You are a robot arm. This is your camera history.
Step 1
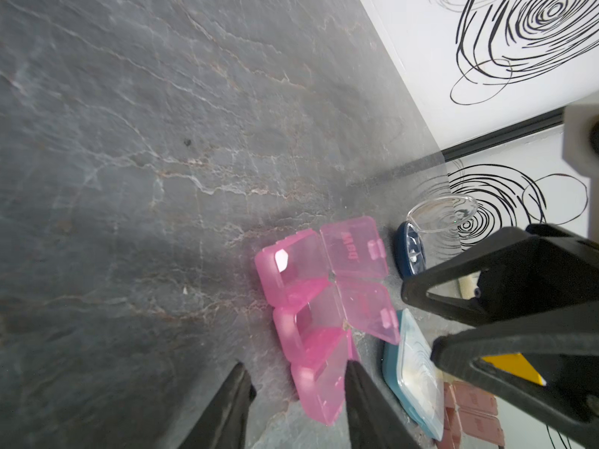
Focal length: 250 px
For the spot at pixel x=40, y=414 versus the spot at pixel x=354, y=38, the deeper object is the spot at pixel x=354, y=38.
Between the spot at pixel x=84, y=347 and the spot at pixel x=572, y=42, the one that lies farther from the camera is the spot at pixel x=572, y=42.
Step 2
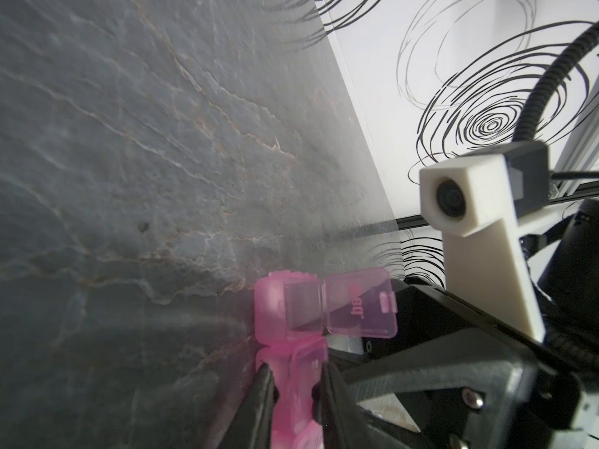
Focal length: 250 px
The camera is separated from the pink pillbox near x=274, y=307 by 11cm.
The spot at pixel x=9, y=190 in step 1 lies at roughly 7cm from the camera.
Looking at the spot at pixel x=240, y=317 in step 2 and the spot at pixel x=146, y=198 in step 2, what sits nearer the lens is the spot at pixel x=146, y=198 in step 2.
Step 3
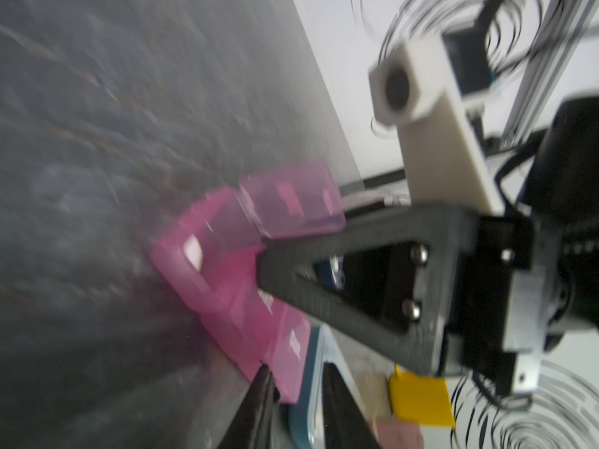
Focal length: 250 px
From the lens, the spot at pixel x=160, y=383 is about 8cm away.
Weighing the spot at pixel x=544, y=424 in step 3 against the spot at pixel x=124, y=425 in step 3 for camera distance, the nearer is the spot at pixel x=124, y=425 in step 3.
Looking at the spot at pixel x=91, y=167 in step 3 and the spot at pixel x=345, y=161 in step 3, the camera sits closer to the spot at pixel x=91, y=167 in step 3.
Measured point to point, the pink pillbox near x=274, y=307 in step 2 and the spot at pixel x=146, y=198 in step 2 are 6cm apart.
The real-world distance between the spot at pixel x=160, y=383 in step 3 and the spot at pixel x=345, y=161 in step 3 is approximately 51cm.
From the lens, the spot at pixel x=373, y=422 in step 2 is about 11cm away.
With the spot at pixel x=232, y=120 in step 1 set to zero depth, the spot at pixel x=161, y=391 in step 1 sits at -5cm.
